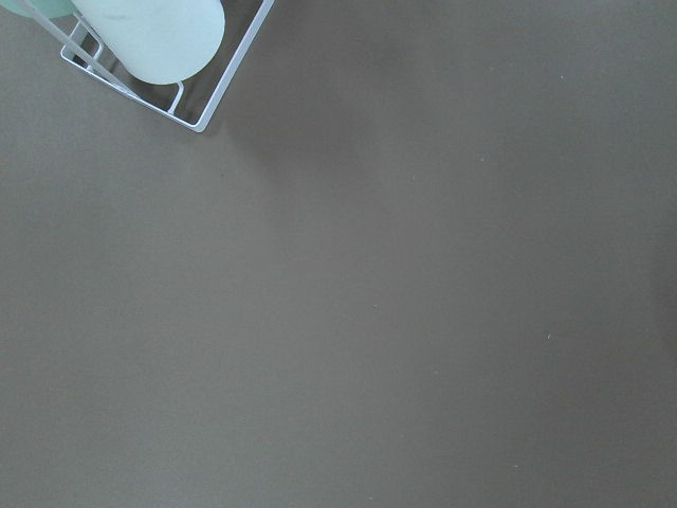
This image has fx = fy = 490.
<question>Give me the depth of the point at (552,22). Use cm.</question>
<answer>38.9 centimetres</answer>
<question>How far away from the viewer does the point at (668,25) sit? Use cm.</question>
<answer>38.5 centimetres</answer>
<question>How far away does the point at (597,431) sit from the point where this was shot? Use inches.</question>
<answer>14.5 inches</answer>
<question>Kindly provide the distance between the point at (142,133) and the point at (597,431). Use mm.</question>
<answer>421 millimetres</answer>
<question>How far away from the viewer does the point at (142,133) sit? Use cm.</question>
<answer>39.7 centimetres</answer>
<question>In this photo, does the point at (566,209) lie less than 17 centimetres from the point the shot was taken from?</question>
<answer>no</answer>
